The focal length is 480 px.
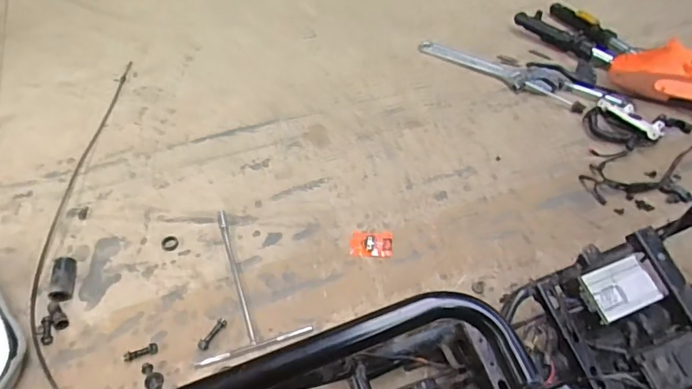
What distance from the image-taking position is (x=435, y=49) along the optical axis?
124.2cm

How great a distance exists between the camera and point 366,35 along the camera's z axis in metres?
1.303

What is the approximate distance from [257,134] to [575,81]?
2.468ft

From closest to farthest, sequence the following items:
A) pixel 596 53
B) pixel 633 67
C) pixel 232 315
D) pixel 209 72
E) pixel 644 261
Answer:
pixel 644 261 < pixel 232 315 < pixel 633 67 < pixel 596 53 < pixel 209 72

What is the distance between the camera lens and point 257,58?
127.7 centimetres

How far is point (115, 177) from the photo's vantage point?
102.1 cm

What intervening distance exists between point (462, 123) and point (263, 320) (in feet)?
1.983

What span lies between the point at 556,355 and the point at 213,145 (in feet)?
2.604

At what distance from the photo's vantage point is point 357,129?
3.483 ft

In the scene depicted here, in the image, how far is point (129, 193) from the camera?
987 mm

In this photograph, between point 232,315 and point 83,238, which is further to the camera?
point 83,238

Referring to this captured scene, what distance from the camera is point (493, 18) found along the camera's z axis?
1.347 metres

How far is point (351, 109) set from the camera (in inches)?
43.62

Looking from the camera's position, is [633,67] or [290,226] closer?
[290,226]

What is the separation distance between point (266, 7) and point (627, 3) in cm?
100.8

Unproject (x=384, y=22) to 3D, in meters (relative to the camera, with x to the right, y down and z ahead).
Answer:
(0.106, -0.476, 1.326)

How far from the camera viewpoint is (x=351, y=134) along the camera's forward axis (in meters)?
1.051

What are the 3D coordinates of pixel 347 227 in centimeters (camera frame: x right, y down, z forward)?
(0.2, 6.2, 89.5)

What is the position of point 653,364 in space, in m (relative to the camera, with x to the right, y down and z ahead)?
(0.404, 0.224, 0.629)

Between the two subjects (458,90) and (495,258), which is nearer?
(495,258)

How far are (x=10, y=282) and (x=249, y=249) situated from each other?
42.7cm

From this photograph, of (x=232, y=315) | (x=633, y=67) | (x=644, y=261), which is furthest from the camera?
(x=633, y=67)

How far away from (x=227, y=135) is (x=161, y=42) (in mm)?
480
